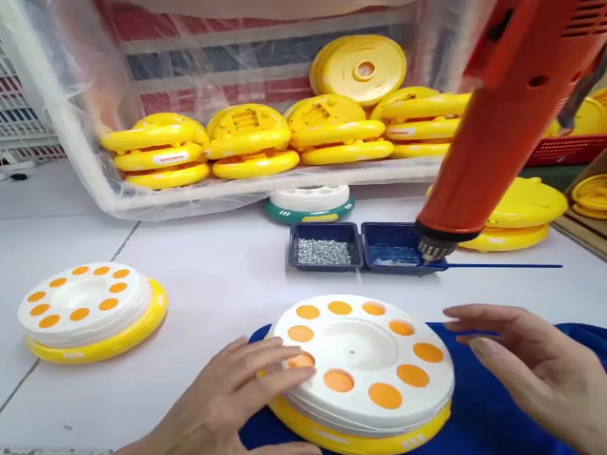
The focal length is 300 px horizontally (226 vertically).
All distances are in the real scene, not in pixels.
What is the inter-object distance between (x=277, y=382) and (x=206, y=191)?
468 mm

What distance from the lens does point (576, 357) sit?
214 mm

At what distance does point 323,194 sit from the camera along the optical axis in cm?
60.1

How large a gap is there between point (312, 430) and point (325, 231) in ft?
1.28

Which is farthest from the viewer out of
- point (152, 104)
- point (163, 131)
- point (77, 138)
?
point (152, 104)

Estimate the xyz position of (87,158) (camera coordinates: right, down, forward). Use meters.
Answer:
(-0.384, -0.167, 0.500)

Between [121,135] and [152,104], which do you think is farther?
[152,104]

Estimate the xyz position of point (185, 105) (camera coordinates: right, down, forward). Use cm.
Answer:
(-32.5, -43.9, 83.4)

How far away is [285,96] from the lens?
0.90 metres

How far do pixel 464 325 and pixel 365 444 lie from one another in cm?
15.7

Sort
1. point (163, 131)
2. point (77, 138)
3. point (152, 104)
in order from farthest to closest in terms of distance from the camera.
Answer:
point (152, 104)
point (163, 131)
point (77, 138)

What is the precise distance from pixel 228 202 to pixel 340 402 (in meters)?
0.48

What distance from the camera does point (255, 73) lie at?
0.84 meters

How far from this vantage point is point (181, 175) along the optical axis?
0.61 meters

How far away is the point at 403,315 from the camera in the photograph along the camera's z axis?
1.007 feet

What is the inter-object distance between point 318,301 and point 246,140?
447 millimetres

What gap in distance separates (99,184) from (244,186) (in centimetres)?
27.4

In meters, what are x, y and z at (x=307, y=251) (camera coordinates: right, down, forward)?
(0.005, 0.057, 0.527)

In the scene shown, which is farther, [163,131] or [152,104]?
[152,104]

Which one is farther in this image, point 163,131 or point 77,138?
point 163,131

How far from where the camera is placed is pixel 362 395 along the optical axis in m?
0.21

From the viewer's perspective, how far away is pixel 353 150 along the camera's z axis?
65.6 centimetres

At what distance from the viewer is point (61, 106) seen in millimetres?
449
